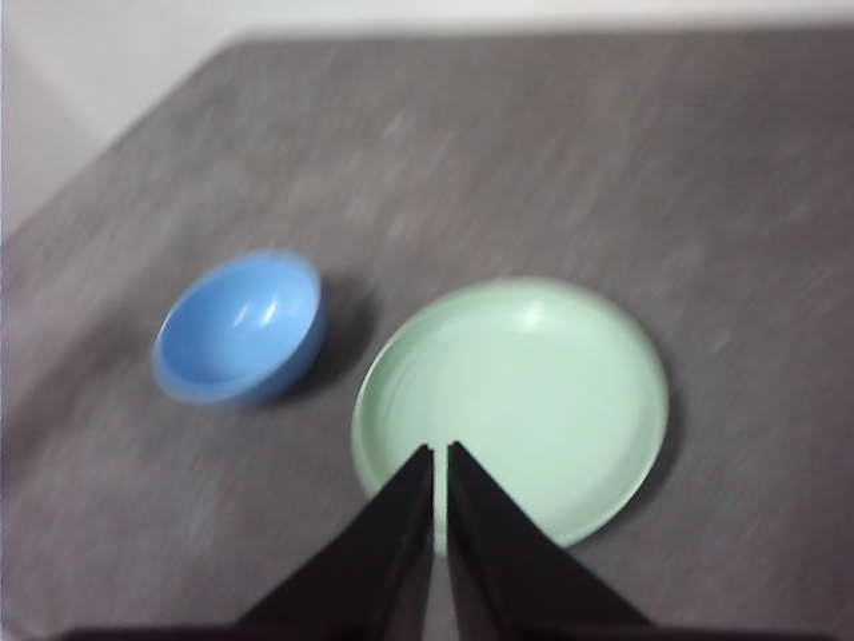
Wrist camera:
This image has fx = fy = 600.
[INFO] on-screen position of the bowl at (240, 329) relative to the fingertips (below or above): above
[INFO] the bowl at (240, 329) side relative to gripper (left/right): left
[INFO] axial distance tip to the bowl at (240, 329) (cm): 37.2
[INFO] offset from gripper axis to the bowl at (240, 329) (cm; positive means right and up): [-16.8, -12.2]
